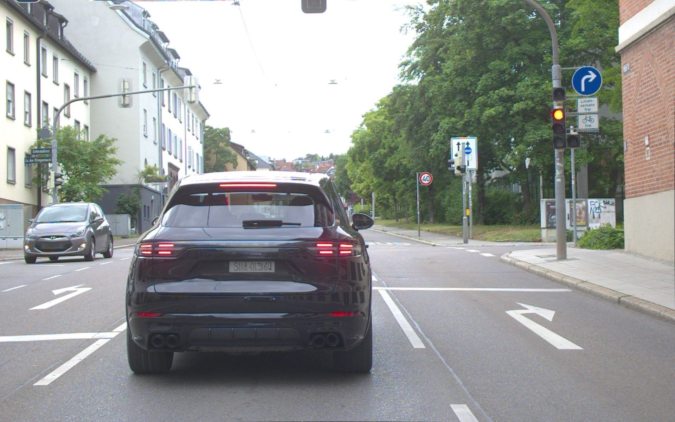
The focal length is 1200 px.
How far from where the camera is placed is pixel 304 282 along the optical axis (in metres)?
8.95

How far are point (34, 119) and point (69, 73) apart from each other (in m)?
8.57

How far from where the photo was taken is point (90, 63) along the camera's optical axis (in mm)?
69849

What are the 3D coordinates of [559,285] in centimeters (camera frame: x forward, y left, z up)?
(2005, -373, -131)

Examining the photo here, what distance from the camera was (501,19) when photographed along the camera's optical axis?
1868 inches

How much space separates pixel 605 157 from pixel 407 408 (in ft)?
136

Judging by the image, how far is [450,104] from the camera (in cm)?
5147

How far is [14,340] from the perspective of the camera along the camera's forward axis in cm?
1251

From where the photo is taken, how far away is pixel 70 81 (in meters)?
64.6

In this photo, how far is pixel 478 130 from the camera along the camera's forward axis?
4809cm

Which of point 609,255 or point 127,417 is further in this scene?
point 609,255

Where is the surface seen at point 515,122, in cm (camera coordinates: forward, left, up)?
(4655, -699, 323)

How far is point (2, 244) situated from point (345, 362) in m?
35.7

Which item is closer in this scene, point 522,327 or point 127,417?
point 127,417

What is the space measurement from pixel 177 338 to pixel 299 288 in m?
1.04

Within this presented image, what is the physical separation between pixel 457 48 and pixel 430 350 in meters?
44.9

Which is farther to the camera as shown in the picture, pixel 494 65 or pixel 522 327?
pixel 494 65

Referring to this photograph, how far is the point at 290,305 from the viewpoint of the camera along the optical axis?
29.3 ft

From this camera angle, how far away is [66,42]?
63.3m

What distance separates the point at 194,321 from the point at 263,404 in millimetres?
876

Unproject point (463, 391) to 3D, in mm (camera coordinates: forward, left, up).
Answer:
(9114, -970, -1389)

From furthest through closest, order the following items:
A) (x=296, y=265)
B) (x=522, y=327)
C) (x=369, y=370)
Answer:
(x=522, y=327) → (x=369, y=370) → (x=296, y=265)

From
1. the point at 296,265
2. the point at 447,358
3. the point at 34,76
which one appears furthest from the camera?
the point at 34,76
